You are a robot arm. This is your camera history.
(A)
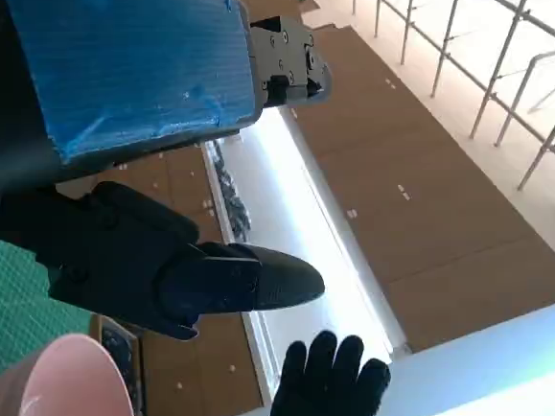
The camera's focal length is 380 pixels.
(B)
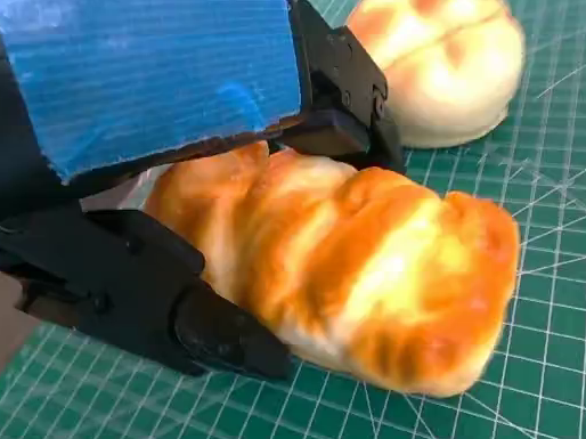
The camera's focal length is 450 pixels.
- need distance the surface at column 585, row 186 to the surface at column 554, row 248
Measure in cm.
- 3cm
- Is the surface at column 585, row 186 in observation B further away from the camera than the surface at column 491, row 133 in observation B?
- no
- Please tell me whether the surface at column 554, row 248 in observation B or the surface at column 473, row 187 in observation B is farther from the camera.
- the surface at column 473, row 187 in observation B
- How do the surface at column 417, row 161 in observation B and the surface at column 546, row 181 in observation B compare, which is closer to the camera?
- the surface at column 546, row 181 in observation B
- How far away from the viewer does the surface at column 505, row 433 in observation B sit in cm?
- 11cm
